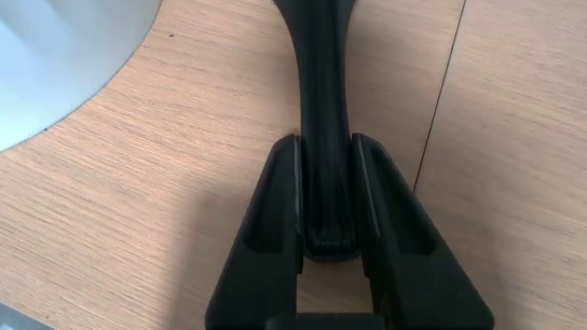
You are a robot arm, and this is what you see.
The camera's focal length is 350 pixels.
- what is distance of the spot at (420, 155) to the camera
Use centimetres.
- 14.3 cm.
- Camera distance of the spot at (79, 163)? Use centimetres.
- 14.7 cm.
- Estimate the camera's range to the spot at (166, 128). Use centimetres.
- 15.2 cm.
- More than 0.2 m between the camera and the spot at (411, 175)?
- No.
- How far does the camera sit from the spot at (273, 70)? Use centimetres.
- 15.9 cm.
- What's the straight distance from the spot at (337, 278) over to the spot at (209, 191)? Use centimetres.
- 5.9 cm.
